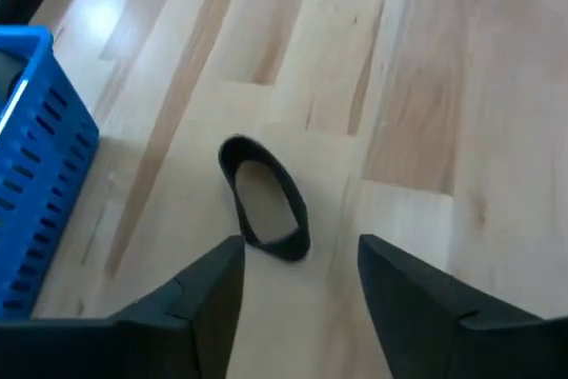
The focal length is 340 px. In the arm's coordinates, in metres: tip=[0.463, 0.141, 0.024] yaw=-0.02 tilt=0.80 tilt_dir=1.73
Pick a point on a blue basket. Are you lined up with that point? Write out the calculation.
Blue basket: at (16, 145)
Spot straight below the gripper: (314, 272)
Gap right in the picture: about -0.104 m
Gap up in the picture: about 0.040 m
Picture right, in the arm's axes = (cos(yaw), sin(yaw)) = (cos(-0.02), sin(-0.02)) = (1.000, -0.020)
Picture up, in the arm's axes = (-sin(yaw), cos(yaw)) = (0.020, 1.000)
Move = gap right * picture right + gap up * picture up = -0.104 * (1.000, -0.020) + 0.040 * (0.020, 1.000) = (-0.103, 0.042) m
Target = tip + move = (0.463, 0.141) + (-0.103, 0.042) = (0.360, 0.183) m
Length of the move = sqrt((-0.103)^2 + 0.042^2) = 0.111 m
Lined up (within 0.02 m)? 0.111 >= 0.02, so no
